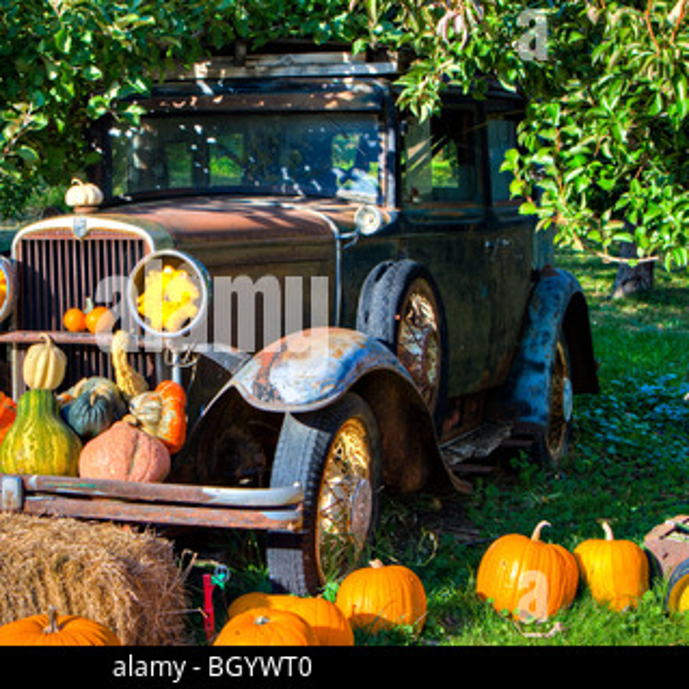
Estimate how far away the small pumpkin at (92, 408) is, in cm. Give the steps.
Edge pixels: (66, 423), (118, 388)
True span ≈ 23.8 cm
Span in pixels = √((118 − 66)² + (423 − 388)²) = 63 px
Focal length ≈ 1130 px
Distance = focal length × true span ÷ span in pixels = 1130 × 23.8 ÷ 63 = 426.9 cm
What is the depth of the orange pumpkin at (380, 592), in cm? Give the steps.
Edge pixels: (334, 602), (427, 602)
True span ≈ 33.3 cm
Span in pixels = 427 − 334 = 93 px
Distance = focal length × true span ÷ span in pixels = 1130 × 33.3 ÷ 93 = 404.6 cm
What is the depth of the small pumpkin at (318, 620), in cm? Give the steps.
Edge pixels: (287, 595), (351, 646)
True span ≈ 27.2 cm
Span in pixels = √((351 − 287)² + (646 − 595)²) = 82 px
Distance = focal length × true span ÷ span in pixels = 1130 × 27.2 ÷ 82 = 374.8 cm
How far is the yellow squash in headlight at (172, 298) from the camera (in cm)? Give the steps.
Edge pixels: (169, 264), (169, 333)
True span ≈ 26.9 cm
Span in pixels = 333 − 264 = 69 px
Distance = focal length × true span ÷ span in pixels = 1130 × 26.9 ÷ 69 = 440.5 cm
